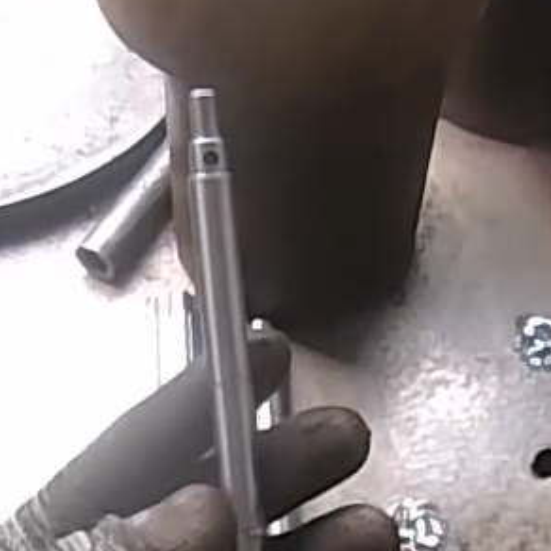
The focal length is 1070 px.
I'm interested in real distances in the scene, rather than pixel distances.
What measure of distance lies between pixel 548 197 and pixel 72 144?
234mm

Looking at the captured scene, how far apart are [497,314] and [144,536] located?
25.4 cm

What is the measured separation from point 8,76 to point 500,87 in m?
0.252

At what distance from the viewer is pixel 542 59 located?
0.521 metres

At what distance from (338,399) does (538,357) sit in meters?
0.090

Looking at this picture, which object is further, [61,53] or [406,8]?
[61,53]

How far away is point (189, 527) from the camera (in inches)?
11.11

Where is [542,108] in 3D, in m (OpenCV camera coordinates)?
(0.133, -0.083, 0.533)

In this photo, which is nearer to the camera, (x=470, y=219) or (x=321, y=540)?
(x=321, y=540)

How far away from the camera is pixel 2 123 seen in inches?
20.68

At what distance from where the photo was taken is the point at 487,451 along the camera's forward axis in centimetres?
44.8

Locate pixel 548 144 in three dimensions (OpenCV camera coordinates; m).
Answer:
(0.137, -0.066, 0.542)

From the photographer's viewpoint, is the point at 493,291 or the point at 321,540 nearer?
the point at 321,540

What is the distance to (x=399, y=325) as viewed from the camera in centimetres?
48.6

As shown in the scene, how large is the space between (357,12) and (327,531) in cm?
15.6

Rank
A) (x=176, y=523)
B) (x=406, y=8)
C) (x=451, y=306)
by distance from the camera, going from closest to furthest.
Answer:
(x=176, y=523) → (x=406, y=8) → (x=451, y=306)

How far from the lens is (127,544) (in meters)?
0.275

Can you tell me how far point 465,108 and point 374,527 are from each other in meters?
0.322

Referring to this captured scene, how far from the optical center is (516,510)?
0.433 meters

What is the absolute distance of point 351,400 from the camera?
0.463 metres

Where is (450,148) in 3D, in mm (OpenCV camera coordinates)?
(89, -66, 550)

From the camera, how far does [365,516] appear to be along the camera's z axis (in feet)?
0.937

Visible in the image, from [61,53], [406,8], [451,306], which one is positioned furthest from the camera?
[61,53]
